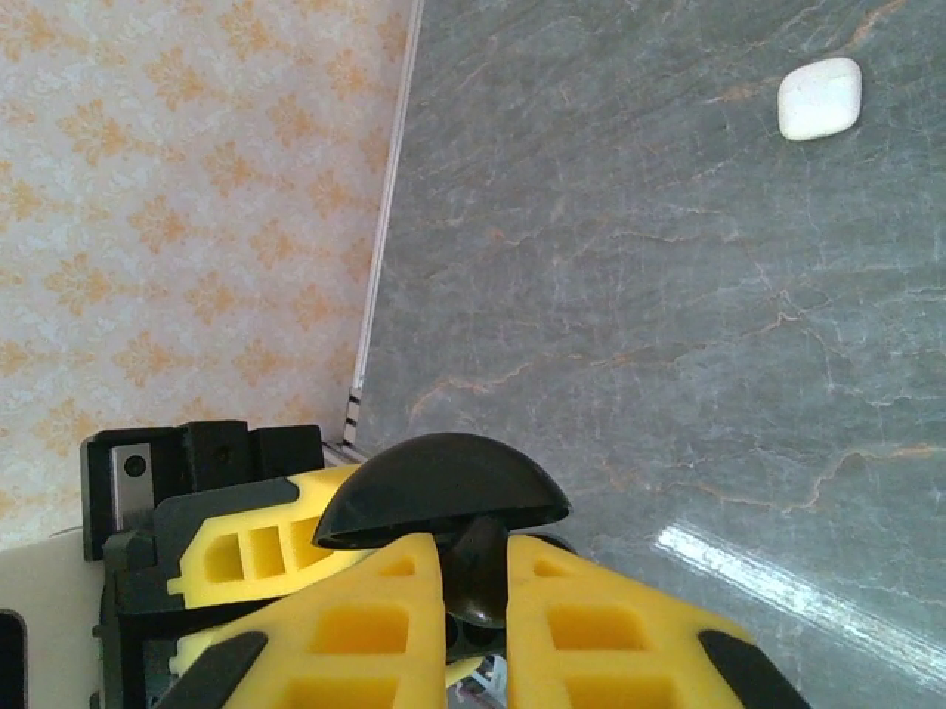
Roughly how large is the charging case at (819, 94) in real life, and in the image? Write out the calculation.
Real size: about 4.6 cm
Endpoints: (815, 63), (825, 136)
Apparent size = sqrt((825 - 815)^2 + (136 - 63)^2) = 74 px
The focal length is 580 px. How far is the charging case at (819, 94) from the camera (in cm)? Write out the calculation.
Depth = focal length * real size / apparent size = 580 * 4.6 / 74 = 36.1 cm
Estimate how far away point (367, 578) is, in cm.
7.6
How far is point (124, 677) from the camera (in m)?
0.151
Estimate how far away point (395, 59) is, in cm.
73.6
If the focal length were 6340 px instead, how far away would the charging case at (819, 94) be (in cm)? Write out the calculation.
Depth = focal length * real size / apparent size = 6340 * 4.6 / 74 = 394.1 cm
